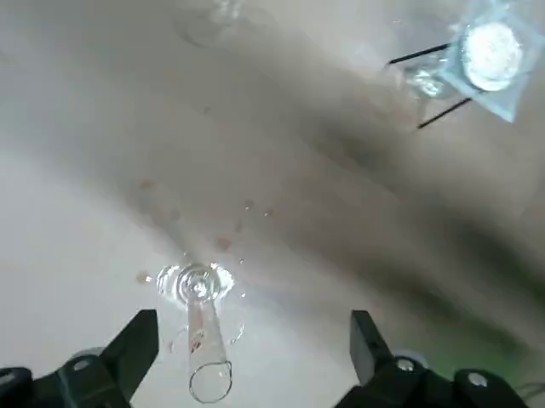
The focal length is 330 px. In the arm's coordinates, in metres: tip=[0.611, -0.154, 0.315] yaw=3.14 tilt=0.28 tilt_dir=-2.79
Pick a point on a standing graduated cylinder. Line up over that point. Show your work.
Standing graduated cylinder: pixel (202, 341)
Going straight down, the gripper lands at: (212, 238)
Error right in the picture ≈ -0.022 m
Error up in the picture ≈ -0.065 m
Picture right, in the arm's axes = (cos(yaw), sin(yaw)) = (cos(3.14), sin(3.14)) = (-1.000, 0.002)
Picture up, in the arm's axes = (-sin(yaw), cos(yaw)) = (-0.002, -1.000)
Move = error right · picture right + error up · picture up = -0.022 · (-1.000, 0.002) + (-0.065) · (-0.002, -1.000) = (0.022, 0.065) m
New position = tip + move = (0.611, -0.154) + (0.022, 0.065) = (0.633, -0.089) m
Length of the move = √(0.022² + 0.065²) = 0.069 m
Lined up before the move (within 0.02 m)? 0.069 ≥ 0.02, so no
